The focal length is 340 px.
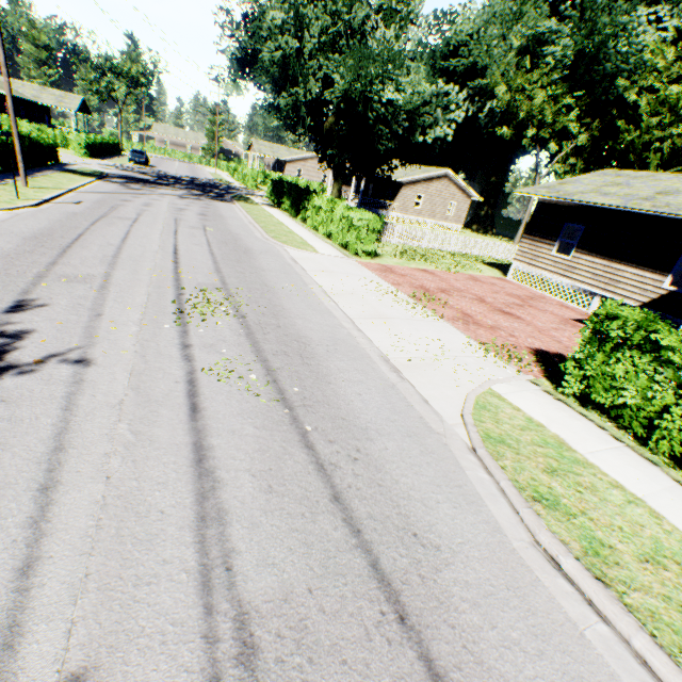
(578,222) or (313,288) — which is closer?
(313,288)

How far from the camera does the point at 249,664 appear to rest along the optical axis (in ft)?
8.03

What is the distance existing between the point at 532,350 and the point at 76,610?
34.3 ft

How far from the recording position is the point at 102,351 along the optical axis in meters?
5.49

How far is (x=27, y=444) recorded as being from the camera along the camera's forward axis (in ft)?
12.0

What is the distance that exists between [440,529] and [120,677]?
2.97 metres

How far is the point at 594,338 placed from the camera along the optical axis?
6645mm

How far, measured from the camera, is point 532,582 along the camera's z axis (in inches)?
136

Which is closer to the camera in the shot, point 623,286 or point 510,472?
point 510,472

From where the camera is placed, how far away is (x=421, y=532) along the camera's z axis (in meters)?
3.68

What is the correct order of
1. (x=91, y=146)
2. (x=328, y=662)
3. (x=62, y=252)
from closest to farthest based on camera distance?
(x=328, y=662), (x=62, y=252), (x=91, y=146)

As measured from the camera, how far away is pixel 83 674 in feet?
7.35

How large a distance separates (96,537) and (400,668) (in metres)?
2.74

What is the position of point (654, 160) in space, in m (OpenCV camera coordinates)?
(28.76, -16.55, 31.25)

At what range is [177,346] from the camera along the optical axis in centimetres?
606

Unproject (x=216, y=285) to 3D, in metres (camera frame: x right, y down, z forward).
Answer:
(-3.38, -1.53, 9.30)

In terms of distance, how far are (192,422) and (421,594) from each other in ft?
10.7

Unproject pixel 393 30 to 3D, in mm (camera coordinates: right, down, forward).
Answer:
(2748, -16183, 17766)

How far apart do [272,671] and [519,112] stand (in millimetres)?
52659

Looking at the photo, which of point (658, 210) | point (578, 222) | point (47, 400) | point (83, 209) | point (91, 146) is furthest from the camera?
point (91, 146)

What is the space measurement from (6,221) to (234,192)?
25.9 m

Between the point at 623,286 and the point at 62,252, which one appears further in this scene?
the point at 623,286

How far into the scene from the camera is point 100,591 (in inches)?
104
